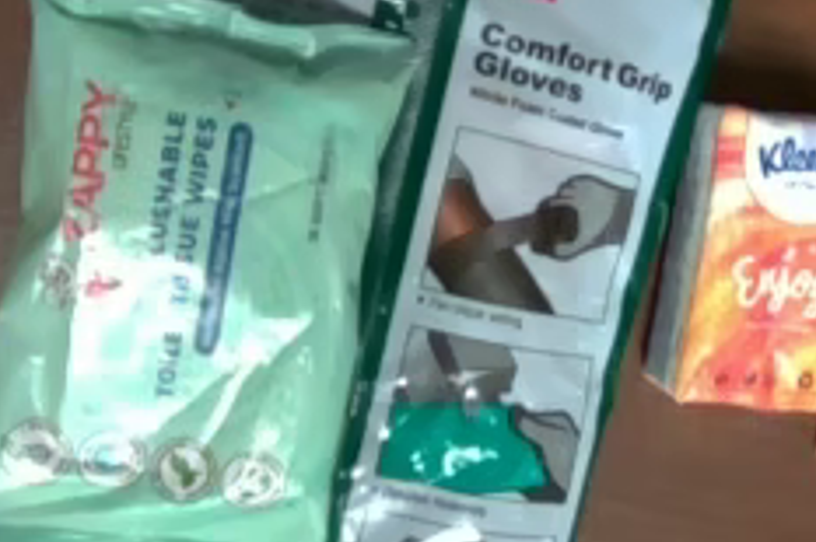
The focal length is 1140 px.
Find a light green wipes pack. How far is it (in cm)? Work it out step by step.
Location: (208, 117)
Edges: (14, 262), (356, 322)
Apparent size = √((356 - 14)² + (322 - 262)²) = 347 px
True size ≈ 6.9 cm
Distance = focal length × true size / apparent size = 1140 × 6.9 / 347 = 22.7 cm
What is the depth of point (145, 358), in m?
0.235
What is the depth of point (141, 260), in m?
0.228
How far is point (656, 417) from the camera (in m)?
0.310
